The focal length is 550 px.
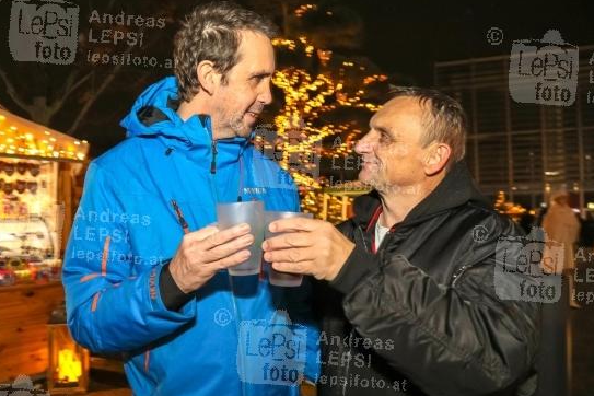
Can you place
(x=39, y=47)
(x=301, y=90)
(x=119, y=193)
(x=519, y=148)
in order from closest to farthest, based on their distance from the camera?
(x=119, y=193), (x=39, y=47), (x=301, y=90), (x=519, y=148)

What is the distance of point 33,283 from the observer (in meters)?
6.46

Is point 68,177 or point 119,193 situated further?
point 68,177

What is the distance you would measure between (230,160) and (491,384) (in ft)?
3.94

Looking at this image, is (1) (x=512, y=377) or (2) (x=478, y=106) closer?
(1) (x=512, y=377)

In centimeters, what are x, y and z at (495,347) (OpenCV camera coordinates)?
(57, 43, 159)

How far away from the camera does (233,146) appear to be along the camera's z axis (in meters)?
2.16

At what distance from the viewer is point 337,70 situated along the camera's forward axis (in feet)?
34.8

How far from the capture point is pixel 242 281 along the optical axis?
202cm

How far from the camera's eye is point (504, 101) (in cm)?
2206

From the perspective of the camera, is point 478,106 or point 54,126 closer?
point 54,126

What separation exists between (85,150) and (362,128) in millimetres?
5219

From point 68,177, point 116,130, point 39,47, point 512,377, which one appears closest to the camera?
point 512,377

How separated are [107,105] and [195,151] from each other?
12.9 m

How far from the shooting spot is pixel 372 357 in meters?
1.96

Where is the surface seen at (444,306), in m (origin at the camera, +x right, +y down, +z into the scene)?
(0.42, 0.31, 1.59)

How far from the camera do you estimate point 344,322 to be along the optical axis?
6.96 feet

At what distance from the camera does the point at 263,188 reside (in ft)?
7.33

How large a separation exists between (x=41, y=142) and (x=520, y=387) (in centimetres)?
689

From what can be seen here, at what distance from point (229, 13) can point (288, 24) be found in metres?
8.41

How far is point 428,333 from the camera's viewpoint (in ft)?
5.15

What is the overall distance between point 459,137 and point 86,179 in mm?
1481

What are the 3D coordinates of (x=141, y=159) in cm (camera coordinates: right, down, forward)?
(-57, -14, 201)
